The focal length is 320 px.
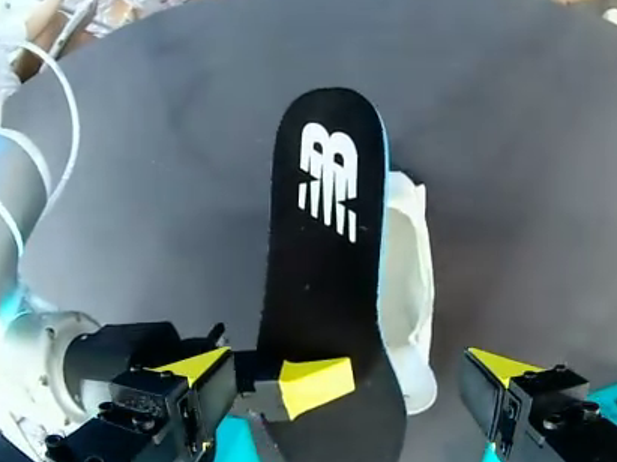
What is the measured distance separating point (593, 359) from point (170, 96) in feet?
2.520

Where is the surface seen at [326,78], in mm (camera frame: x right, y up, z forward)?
(17, 179, 343)

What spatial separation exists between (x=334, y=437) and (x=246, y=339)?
0.925ft

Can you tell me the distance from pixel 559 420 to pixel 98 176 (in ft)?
1.834

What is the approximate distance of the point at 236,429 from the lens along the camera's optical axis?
0.425 m

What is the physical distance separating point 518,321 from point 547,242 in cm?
11.6

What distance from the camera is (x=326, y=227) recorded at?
0.154 meters

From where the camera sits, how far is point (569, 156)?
300 millimetres

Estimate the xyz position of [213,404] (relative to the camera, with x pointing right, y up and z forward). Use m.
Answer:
(-0.032, -0.054, 0.087)

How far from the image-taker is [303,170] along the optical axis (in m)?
0.158

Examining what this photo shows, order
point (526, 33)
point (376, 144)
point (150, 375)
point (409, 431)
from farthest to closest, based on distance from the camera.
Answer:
point (409, 431) → point (526, 33) → point (376, 144) → point (150, 375)

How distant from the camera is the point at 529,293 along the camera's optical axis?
340mm

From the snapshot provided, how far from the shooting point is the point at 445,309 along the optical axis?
1.194 feet

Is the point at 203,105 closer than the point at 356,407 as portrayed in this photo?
No

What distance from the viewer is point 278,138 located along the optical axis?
0.162 meters

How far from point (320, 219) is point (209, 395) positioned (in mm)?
97

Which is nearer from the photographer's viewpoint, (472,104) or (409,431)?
(472,104)

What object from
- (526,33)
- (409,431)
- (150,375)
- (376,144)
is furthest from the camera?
(409,431)

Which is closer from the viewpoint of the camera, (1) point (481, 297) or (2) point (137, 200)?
(1) point (481, 297)

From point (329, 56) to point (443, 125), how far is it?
158 mm

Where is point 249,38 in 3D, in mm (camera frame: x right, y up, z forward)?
(-82, 245, 349)

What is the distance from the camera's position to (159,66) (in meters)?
0.375

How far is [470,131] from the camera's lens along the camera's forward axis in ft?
1.060
